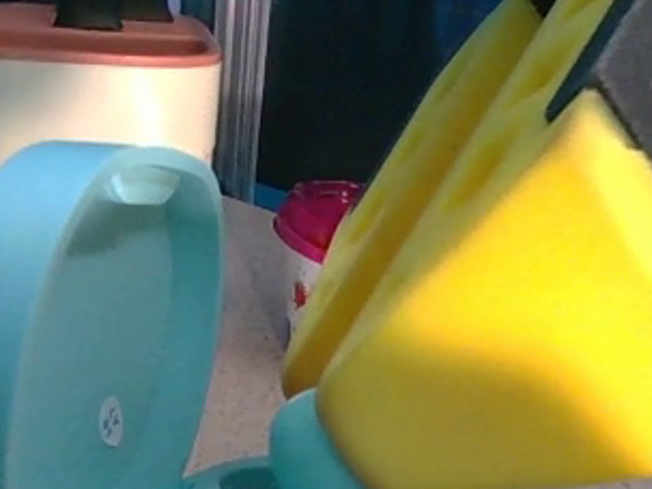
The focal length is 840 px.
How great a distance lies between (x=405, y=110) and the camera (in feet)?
2.580

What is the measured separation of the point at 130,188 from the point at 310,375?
35 mm

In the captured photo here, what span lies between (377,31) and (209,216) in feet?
2.343

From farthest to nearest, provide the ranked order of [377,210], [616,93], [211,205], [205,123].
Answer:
[205,123] → [377,210] → [211,205] → [616,93]

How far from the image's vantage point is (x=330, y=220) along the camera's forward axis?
49.7 centimetres

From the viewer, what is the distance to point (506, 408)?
7.1cm

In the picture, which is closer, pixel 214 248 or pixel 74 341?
pixel 74 341

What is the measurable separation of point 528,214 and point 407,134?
0.062 m

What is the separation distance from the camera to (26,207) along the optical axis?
0.056 m

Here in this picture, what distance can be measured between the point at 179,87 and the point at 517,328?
0.376 metres

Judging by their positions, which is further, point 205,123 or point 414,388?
point 205,123

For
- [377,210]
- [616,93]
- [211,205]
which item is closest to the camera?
[616,93]

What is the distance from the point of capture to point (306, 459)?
8.0 cm

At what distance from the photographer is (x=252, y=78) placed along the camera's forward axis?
84.1 cm

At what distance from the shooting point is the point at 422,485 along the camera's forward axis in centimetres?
7.6

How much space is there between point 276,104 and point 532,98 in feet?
2.597

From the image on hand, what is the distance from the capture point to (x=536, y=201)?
6.5 cm

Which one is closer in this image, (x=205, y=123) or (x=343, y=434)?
(x=343, y=434)

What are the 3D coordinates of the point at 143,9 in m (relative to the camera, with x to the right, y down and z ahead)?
(-0.106, -0.134, 0.492)

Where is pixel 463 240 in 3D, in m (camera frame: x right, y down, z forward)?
(0.011, 0.000, 0.069)

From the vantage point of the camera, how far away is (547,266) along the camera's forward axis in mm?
66

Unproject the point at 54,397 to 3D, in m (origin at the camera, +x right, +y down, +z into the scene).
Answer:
(-0.022, 0.012, 0.067)

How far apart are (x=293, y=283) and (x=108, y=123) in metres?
0.154
